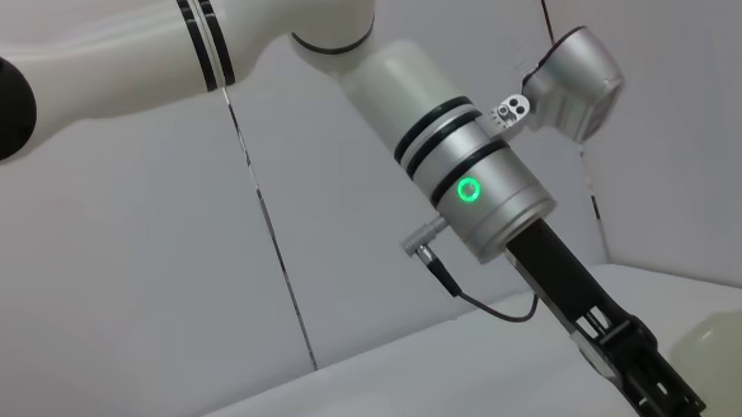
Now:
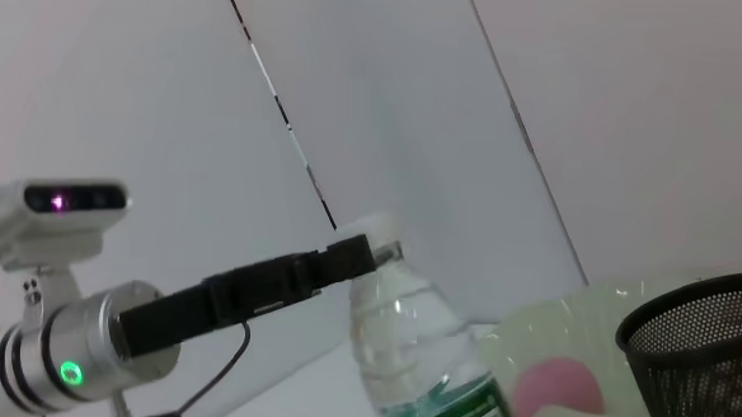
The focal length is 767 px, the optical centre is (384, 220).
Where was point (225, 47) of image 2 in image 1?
out of view
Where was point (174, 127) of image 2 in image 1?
[441, 36]
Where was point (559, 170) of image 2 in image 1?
out of view
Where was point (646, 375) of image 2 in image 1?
out of view
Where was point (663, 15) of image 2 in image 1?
out of view
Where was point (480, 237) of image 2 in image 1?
out of view
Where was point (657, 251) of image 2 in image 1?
out of view
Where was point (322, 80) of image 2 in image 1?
[603, 2]
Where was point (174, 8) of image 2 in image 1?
out of view
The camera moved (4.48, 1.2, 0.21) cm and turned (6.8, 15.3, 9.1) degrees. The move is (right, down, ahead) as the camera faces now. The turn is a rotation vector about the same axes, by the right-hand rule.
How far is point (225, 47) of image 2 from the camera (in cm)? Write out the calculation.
In image 1: out of view, so can't triangulate
Depth by eye ≈ 94.8 cm
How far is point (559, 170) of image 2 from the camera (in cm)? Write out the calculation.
In image 1: out of view, so can't triangulate
Depth by eye ≈ 66.0 cm
